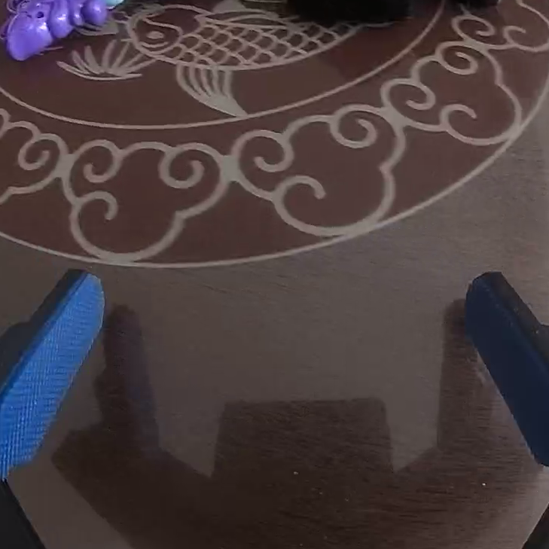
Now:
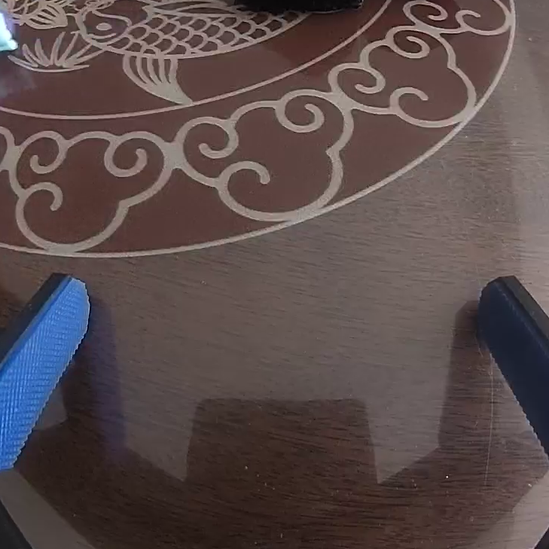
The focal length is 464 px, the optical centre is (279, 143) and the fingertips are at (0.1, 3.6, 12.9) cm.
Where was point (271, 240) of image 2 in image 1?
[326, 254]
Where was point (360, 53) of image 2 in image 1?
[411, 69]
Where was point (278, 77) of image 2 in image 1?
[331, 92]
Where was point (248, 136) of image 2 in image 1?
[302, 150]
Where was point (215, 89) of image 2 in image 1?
[269, 102]
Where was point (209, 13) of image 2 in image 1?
[261, 24]
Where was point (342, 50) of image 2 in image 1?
[393, 65]
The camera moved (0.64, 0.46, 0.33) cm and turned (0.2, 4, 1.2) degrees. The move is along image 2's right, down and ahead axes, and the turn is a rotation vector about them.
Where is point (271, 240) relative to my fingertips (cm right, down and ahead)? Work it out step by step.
In image 1: (326, 254)
Lens distortion: small
Without the rotation = (326, 254) rotated by (-0.2, -4, -1.2) degrees = (296, 255)
Disparity in x = 296 - 271 = 25 px
Pixels from centre = 296 - 279 = 17 px
Depth = (focal length * move right - pixels from centre * move ahead) / disparity = (464 * 0.64 - 17 * 0.33) / 25 = (296.96 - 5.61) / 25 = 291.35 / 25 = 11.7 cm
Right of the camera = (x - centre x) * depth / focal length = (271 - 279) * 11.7 / 464 = -0.2 cm
Down from the camera = (y - centre y) * depth / focal length = (240 - 143) * 11.7 / 464 = 2.4 cm
From the fingertips = (right, down, depth) - fingertips = (-0.2, 2.4, 11.7) - (0.1, 3.6, 12.9) = (-0.3, -1.2, -1.2) cm
Between the fingers? maybe
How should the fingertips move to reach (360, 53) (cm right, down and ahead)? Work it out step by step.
In image 1: (411, 69)
Lens distortion: too large to triangulate
Depth by eye ≈ 15.6 cm
Right of the camera = (x - centre x) * depth / focal length = (360 - 279) * 15.6 / 464 = 2.7 cm
Down from the camera = (y - centre y) * depth / focal length = (53 - 143) * 15.6 / 464 = -3.0 cm
From the fingertips = (right, down, depth) - fingertips = (2.7, -3.0, 15.6) - (0.1, 3.6, 12.9) = (2.6, -6.6, 2.7) cm
Between the fingers? no
